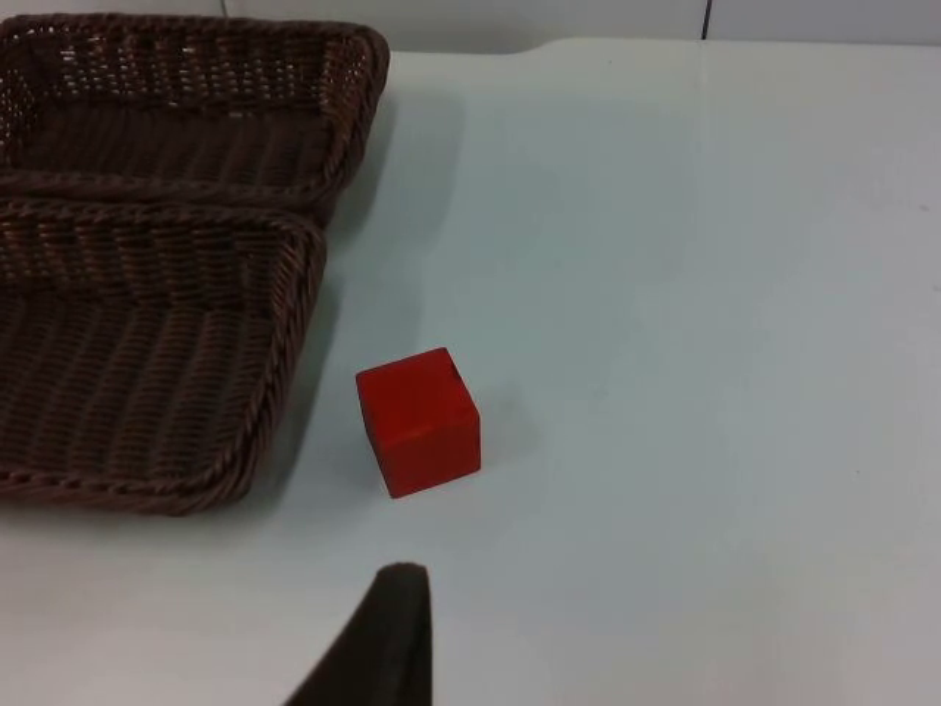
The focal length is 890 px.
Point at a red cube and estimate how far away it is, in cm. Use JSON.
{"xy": [419, 412], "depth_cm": 43.1}
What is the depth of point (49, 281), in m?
0.542
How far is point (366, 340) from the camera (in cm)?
52.9
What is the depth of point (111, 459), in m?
0.465
